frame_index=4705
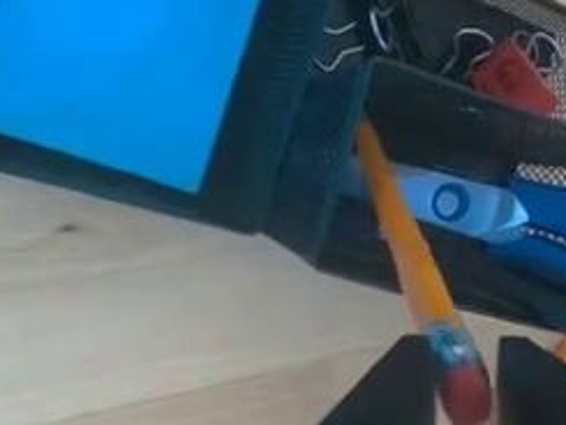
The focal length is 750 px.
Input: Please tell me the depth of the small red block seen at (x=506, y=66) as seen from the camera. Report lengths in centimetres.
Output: around 27.6 cm
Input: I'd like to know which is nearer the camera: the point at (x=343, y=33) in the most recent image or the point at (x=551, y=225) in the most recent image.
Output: the point at (x=551, y=225) in the most recent image
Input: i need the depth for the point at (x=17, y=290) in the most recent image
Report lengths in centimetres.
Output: around 25.7 cm
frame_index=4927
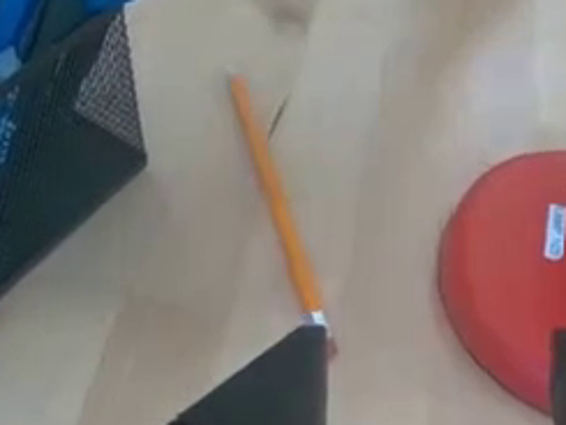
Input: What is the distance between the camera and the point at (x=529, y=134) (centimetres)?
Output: around 42.3 cm
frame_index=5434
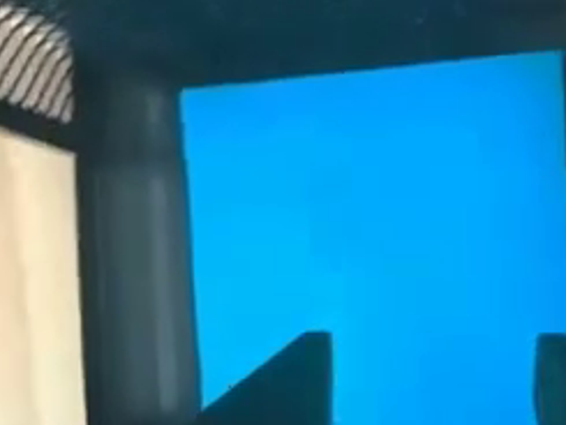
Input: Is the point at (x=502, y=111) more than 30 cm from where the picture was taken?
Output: no
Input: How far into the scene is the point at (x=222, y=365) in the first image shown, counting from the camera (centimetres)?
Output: around 27.7 cm
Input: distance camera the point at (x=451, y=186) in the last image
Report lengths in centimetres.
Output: around 14.7 cm
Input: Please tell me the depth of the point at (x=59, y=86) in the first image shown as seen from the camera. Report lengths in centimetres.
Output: around 24.6 cm
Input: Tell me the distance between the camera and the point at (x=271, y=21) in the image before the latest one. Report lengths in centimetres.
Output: around 46.9 cm
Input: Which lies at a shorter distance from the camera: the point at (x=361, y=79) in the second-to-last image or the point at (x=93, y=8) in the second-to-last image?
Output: the point at (x=93, y=8) in the second-to-last image
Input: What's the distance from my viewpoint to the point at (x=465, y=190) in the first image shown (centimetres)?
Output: around 19.6 cm
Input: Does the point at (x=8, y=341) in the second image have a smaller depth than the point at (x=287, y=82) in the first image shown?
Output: no
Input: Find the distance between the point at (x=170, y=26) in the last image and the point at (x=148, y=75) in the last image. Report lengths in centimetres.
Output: around 2.1 cm
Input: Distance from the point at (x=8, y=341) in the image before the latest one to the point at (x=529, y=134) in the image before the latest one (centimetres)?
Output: around 28.9 cm
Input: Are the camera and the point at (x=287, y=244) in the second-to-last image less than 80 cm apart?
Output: yes
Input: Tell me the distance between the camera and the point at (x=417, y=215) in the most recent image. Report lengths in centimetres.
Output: around 14.9 cm
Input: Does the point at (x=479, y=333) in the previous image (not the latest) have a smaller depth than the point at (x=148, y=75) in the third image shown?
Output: no
